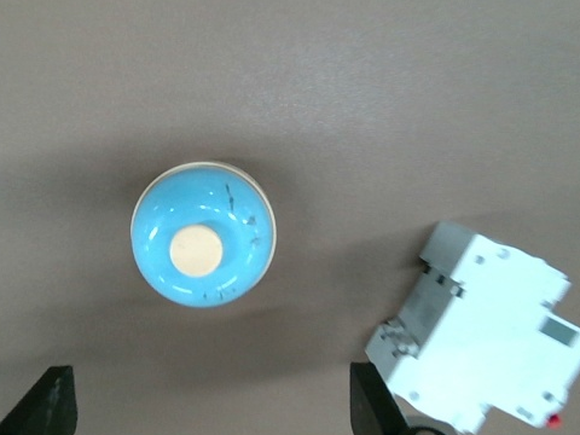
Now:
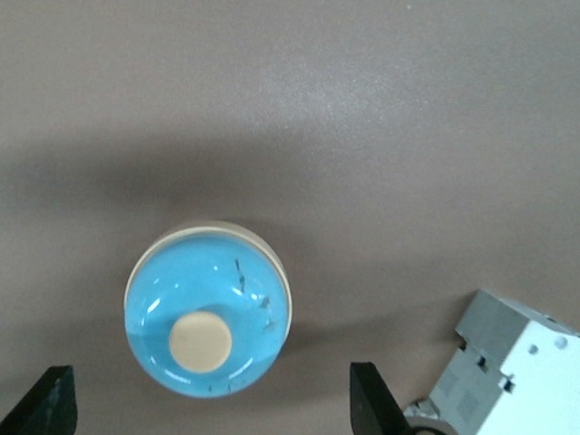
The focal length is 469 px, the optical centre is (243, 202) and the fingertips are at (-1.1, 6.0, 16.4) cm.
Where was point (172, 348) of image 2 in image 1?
[172, 256]
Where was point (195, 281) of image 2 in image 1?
[191, 203]
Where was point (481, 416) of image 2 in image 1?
[436, 318]
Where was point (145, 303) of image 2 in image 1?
[148, 229]
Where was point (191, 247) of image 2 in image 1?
[186, 176]
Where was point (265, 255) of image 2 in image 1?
[251, 185]
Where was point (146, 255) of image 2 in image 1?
[147, 190]
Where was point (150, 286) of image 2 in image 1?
[151, 214]
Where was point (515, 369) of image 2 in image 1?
[464, 276]
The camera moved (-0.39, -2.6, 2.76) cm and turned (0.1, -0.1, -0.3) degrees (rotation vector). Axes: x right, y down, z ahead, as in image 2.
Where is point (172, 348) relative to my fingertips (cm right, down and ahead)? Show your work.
In image 1: (172, 256)
Lens distortion: small
With the camera's turn undone = (172, 256) rotated by (-0.1, 0.1, 0.3) degrees = (173, 256)
Parallax in y = 256 - 348 = -92 px
Pixels from centre = 256 - 202 = 54 px
Depth = (focal length * move down - pixels from centre * move ahead) / parallax = (469 * (-2.6) - 54 * 2.76) / (-92) = (-1219.4 - 149.04) / (-92) = -1368.44 / (-92) = 14.9 cm
Right of the camera = (x - centre x) * depth / focal length = (172 - 243) * 14.9 / 469 = -2.3 cm
Down from the camera = (y - centre y) * depth / focal length = (348 - 202) * 14.9 / 469 = 4.6 cm
Offset = (right, down, depth) - fingertips = (-2.3, 4.6, 14.9) - (-1.1, 6.0, 16.4) = (-1.2, -1.4, -1.5) cm
Would the fingertips close on that exact spot? maybe
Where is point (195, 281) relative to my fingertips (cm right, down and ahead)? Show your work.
In image 1: (191, 203)
Lens distortion: small
With the camera's turn undone = (191, 203) rotated by (-0.1, 0.1, 0.3) degrees = (192, 204)
Parallax in y = 204 - 281 = -77 px
Pixels from centre = 204 - 202 = 2 px
Depth = (focal length * move down - pixels from centre * move ahead) / parallax = (469 * (-2.6) - 2 * 2.76) / (-77) = (-1219.4 - 5.52) / (-77) = -1224.92 / (-77) = 15.9 cm
Right of the camera = (x - centre x) * depth / focal length = (195 - 243) * 15.9 / 469 = -1.6 cm
Down from the camera = (y - centre y) * depth / focal length = (281 - 202) * 15.9 / 469 = 2.7 cm
Offset = (right, down, depth) - fingertips = (-1.6, 2.7, 15.9) - (-1.1, 6.0, 16.4) = (-0.5, -3.3, -0.5) cm
Would the fingertips close on that exact spot? no
